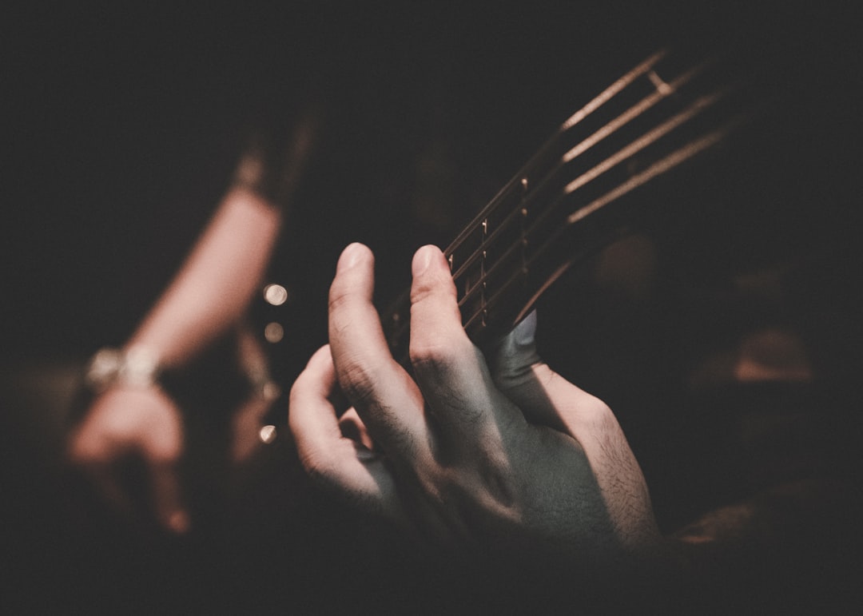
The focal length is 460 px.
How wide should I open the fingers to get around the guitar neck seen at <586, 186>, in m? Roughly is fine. 0.05 m
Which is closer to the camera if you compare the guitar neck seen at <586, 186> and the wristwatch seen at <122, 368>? That would be the guitar neck.
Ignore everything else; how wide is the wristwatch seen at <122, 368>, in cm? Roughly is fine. Around 4 cm across.
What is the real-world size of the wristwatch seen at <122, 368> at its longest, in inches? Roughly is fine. Maybe 3 in.
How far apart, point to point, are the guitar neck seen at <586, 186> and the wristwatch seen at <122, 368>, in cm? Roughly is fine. Around 48 cm.
